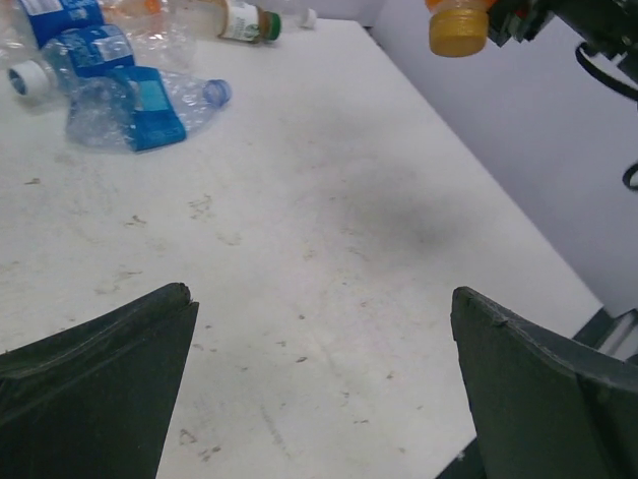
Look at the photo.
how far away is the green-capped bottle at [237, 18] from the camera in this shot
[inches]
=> 25.1 inches.
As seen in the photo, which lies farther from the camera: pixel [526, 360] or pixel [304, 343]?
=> Pixel [304, 343].
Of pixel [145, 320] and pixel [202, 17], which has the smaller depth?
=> Pixel [145, 320].
